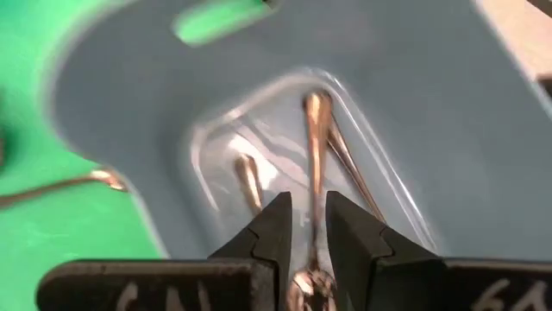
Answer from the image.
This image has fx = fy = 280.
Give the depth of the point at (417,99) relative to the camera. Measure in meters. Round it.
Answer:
0.18 meters.
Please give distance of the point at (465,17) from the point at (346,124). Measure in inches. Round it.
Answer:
5 inches.
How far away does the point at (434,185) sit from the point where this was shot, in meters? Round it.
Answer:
0.21 meters.
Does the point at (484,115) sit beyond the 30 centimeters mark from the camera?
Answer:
No.
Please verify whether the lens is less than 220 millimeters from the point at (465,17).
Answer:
Yes.
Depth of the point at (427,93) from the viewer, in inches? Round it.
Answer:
7 inches.
